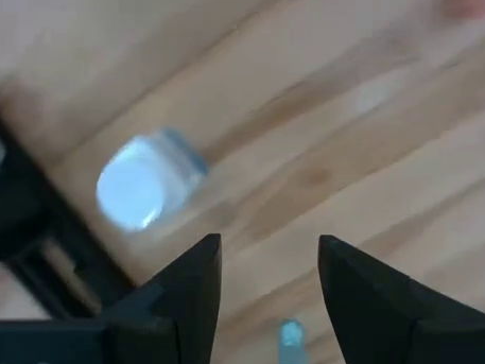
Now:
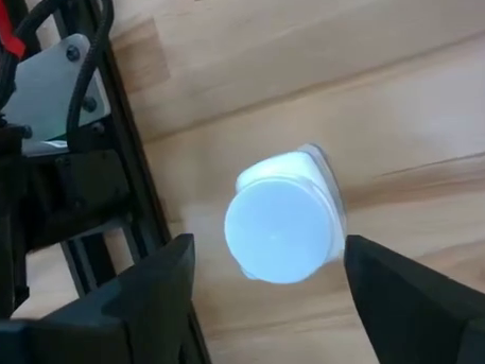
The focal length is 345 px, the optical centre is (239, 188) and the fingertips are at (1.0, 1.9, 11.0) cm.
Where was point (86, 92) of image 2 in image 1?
out of view
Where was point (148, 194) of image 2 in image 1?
[62, 206]
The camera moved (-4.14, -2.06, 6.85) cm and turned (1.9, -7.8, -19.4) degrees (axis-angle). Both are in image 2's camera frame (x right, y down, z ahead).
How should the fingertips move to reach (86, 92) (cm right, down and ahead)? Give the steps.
Match in image 1: out of view, so can't triangulate
Estimated depth ≈ 18.7 cm
Right of the camera = (x - centre x) * depth / focal length = (86 - 239) * 18.7 / 345 = -8.3 cm
Down from the camera = (y - centre y) * depth / focal length = (92 - 188) * 18.7 / 345 = -5.2 cm
Offset = (right, down, depth) - fingertips = (-8.3, -5.2, 18.7) - (1.0, 1.9, 11.0) = (-9.3, -7.1, 7.7) cm
Between the fingers? no
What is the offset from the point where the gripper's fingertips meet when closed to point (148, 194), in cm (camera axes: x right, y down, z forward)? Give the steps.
Match in image 1: (62, 206)
Lens distortion: small
Corrected for the turn = (62, 206) rotated by (-1.9, 7.8, 19.4) degrees = (119, 167)
Shift in x = 119 - 148 = -29 px
Pixels from centre = 119 - 239 = -120 px
Depth = (focal length * move right - pixels from centre * move ahead) / shift = (345 * (-4.14) - (-120) * 6.85) / (-29) = (-1428.3 - (-822)) / (-29) = -606.3 / (-29) = 20.9 cm
Right of the camera = (x - centre x) * depth / focal length = (148 - 239) * 20.9 / 345 = -5.5 cm
Down from the camera = (y - centre y) * depth / focal length = (194 - 188) * 20.9 / 345 = 0.4 cm
Offset = (right, down, depth) - fingertips = (-5.5, 0.4, 20.9) - (1.0, 1.9, 11.0) = (-6.5, -1.5, 9.9) cm
Between the fingers? no
